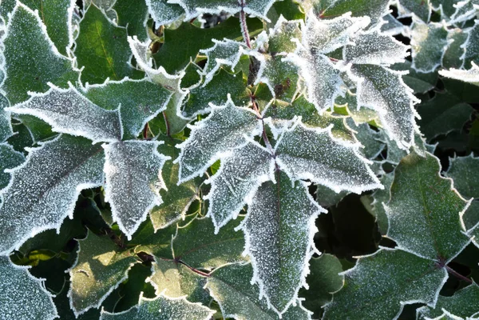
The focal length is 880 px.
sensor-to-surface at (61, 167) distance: 378 millimetres
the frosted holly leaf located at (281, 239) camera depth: 366 millimetres
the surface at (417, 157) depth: 446 millimetres
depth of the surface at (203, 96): 409 millimetres
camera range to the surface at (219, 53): 407 millimetres
